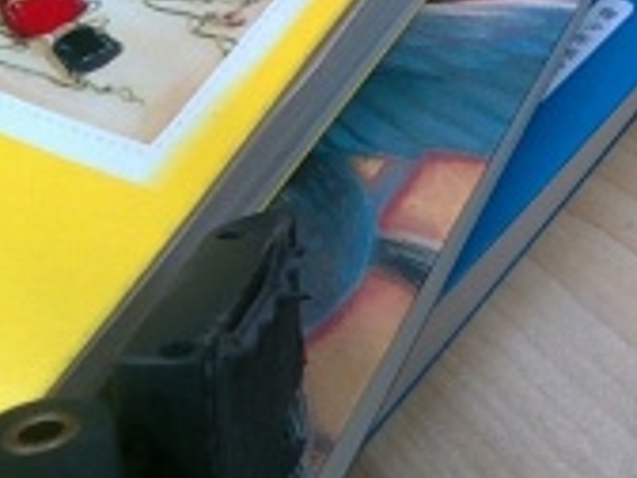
What distance is pixel (388, 282) from the camera at? (in cm) Answer in a sentence.
=> That's 11.4 centimeters.
Depth-wise, which is further back, pixel (62, 123) or the blue book @ (593, 73)? Tell me briefly.
=> Probably the blue book @ (593, 73).
Tell me how far it is between pixel (388, 282) and the blue book @ (593, 73). (in cm) Answer in a sentence.
=> My estimate is 7.6 centimeters.
Depth difference? pixel (578, 434) vs. pixel (377, 290). (in cm) Tell me briefly.
=> Estimated 4.2 centimeters.
What depth does the camera see pixel (475, 240) at? (in cm) Answer in a sentence.
=> The camera is 14.0 centimeters from pixel (475, 240).
distance from camera to pixel (574, 347)? (in cm) Tell me briefly.
=> Estimated at 16.6 centimeters.
Can you measure pixel (62, 123) to pixel (574, 347)? (in cm) Answer in a sentence.
=> My estimate is 10.7 centimeters.
Camera distance of pixel (85, 464)? (in cm) Answer in a sentence.
=> I'd estimate 6.4 centimeters.
